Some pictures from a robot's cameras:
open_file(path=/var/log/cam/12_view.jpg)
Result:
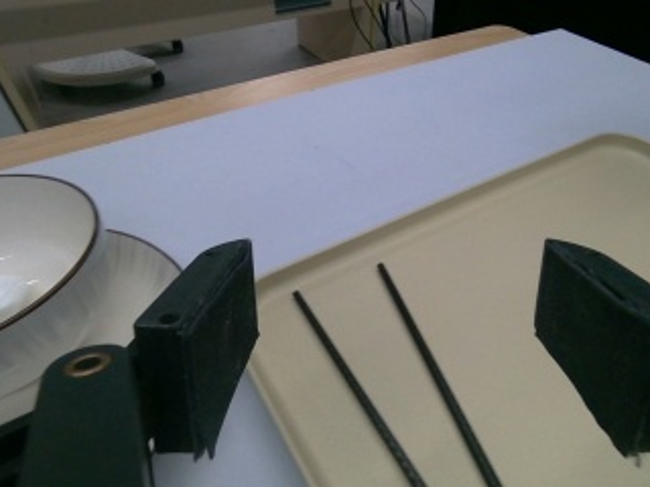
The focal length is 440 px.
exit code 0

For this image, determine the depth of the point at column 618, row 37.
93.3 cm
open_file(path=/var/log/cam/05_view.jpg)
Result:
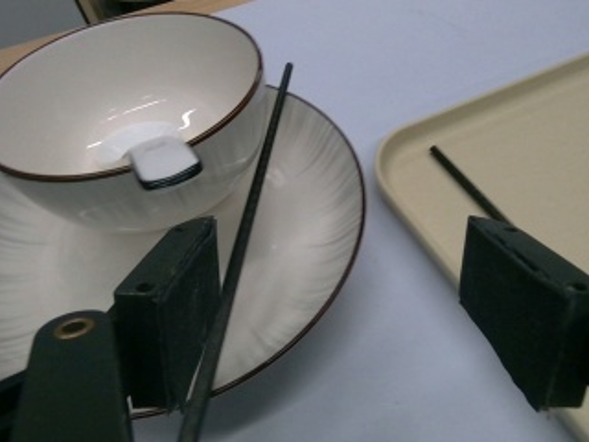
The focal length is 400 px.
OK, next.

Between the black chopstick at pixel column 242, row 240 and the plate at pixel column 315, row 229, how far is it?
3.5 cm
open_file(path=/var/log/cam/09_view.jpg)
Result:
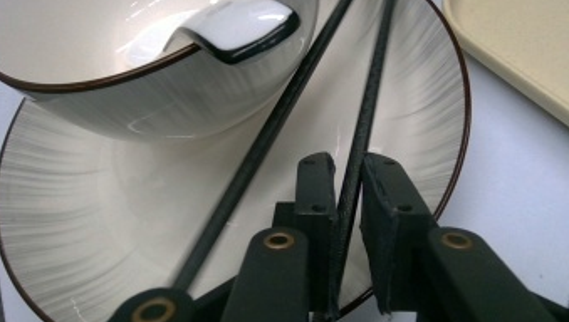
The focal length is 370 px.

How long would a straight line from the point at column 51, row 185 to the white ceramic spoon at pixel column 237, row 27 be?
12.9 cm
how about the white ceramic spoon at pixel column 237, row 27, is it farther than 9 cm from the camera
no
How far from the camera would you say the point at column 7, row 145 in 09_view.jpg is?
15.5 cm
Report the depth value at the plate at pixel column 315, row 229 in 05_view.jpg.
18.8 cm
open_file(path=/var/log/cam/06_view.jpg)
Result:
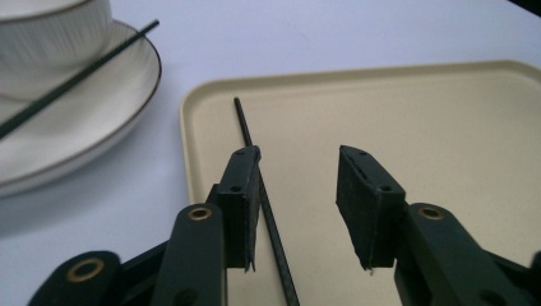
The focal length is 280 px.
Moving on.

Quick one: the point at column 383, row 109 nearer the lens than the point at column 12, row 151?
no
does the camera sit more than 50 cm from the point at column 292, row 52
no
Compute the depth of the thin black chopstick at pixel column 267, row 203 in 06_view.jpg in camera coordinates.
16.2 cm
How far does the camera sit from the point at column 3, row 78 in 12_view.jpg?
116.1 cm
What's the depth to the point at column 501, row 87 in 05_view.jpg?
23.5 cm
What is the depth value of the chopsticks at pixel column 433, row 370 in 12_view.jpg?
22.3 cm
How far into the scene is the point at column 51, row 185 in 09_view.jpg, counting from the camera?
15.7 cm
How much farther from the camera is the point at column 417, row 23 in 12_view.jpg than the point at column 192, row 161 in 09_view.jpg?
164.8 cm
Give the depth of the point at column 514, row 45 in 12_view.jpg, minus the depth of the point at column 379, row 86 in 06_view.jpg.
28.9 cm
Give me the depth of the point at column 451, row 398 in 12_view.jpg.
21.2 cm
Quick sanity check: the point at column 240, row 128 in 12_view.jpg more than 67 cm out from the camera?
no
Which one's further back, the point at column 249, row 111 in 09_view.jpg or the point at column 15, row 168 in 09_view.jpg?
the point at column 15, row 168 in 09_view.jpg
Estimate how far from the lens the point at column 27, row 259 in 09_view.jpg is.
13.3 cm
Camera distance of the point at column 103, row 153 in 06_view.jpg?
17.7 cm
